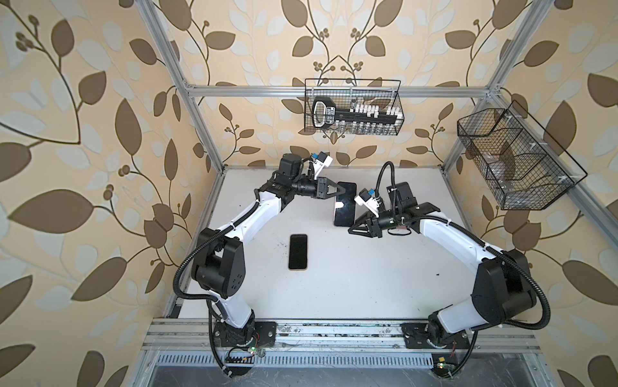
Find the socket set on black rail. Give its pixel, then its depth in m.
(371, 119), 0.852 m
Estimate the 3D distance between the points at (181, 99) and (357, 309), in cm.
103.4
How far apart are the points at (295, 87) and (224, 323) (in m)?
0.840
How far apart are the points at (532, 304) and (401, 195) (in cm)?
35.3
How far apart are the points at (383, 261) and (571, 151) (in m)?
0.640
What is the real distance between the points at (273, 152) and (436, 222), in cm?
84.9
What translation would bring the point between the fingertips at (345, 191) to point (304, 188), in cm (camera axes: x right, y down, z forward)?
-12.9, -0.7, -4.6
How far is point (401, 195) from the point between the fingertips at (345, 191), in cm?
17.1
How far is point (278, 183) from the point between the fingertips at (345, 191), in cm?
21.9
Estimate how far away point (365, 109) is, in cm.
83.2
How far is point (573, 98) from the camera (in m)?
0.643
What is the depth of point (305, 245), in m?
0.942
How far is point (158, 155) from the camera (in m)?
0.815
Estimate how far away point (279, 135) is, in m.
1.108
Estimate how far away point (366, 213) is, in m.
0.771
